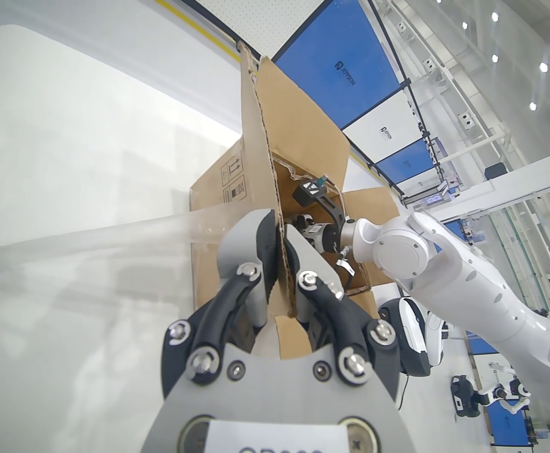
Camera-to-surface at (298, 61) range, in feet? Digits only.
6.9
Which of the surface at (431, 337) and the surface at (334, 333) is the camera farther from?
surface at (431, 337)
Please report the distance between the lens and the surface at (83, 28). Answer in feet. Digits only.
3.1
Is it the case that the surface at (465, 135) is closer to the camera than the surface at (114, 431)? (yes/no)
No.
Determine the distance from the surface at (334, 333) to the surface at (379, 293). Answer in feet. Digits only.
8.8
